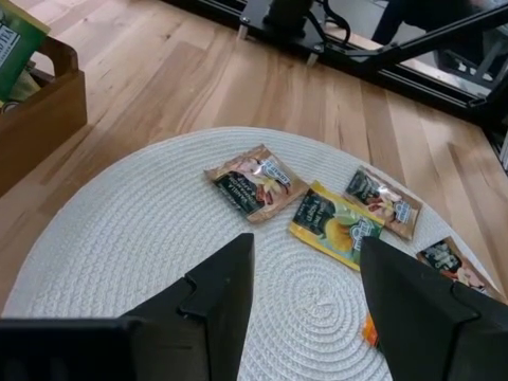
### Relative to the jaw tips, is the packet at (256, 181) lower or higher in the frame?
higher

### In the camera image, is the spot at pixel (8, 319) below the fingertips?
yes

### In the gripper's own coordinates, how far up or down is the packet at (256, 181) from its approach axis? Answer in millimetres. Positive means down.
37

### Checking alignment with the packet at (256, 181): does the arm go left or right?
left

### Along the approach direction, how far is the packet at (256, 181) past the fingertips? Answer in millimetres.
187

